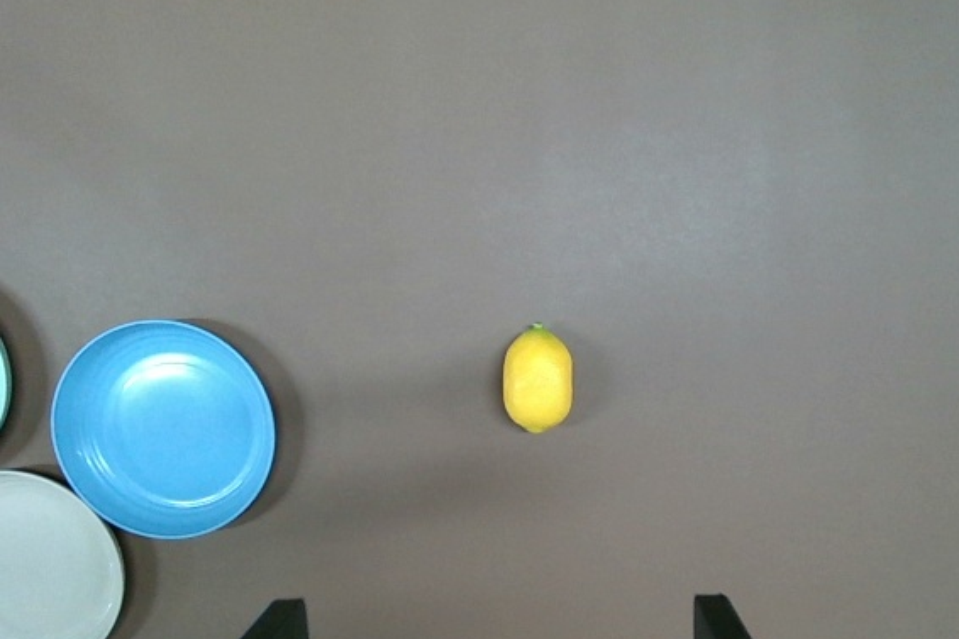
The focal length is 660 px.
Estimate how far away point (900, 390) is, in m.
0.600
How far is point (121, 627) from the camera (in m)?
0.627
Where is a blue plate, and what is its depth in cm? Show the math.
Pixel: (163, 422)
Endpoints: (53, 429), (273, 429)
Apparent size = 273 - 53 = 220 px
Physical size ≈ 19.6 cm
Depth = focal length * physical size / apparent size = 660 * 19.6 / 220 = 58.8 cm
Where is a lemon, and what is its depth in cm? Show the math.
Pixel: (536, 360)
Endpoints: (537, 324), (537, 433)
Apparent size = 433 - 324 = 109 px
Physical size ≈ 9.2 cm
Depth = focal length * physical size / apparent size = 660 * 9.2 / 109 = 55.7 cm
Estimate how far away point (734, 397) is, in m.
0.601
